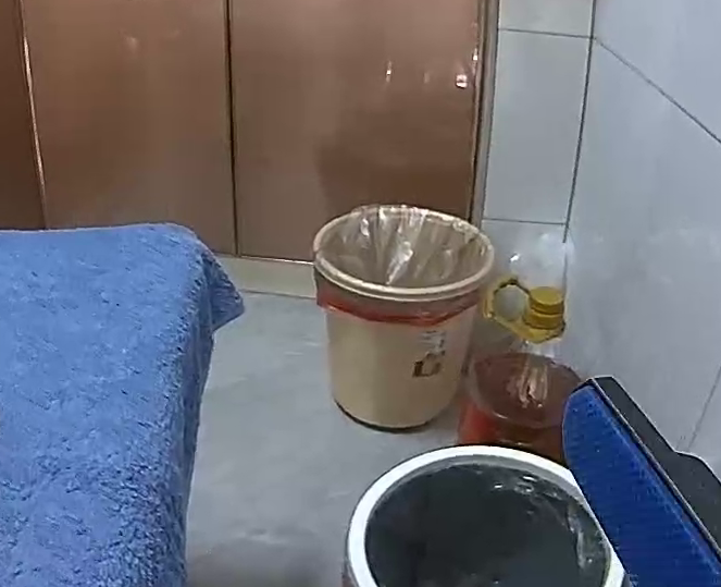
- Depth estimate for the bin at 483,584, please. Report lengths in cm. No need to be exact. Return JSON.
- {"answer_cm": 70}
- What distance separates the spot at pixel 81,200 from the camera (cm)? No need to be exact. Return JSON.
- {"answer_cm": 136}
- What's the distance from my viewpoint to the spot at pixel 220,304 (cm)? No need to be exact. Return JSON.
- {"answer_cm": 60}
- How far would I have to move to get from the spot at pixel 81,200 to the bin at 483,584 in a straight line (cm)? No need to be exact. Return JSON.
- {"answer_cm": 112}
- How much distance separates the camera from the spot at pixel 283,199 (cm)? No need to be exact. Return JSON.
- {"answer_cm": 130}
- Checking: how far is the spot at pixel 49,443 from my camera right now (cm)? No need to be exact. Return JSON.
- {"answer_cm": 36}
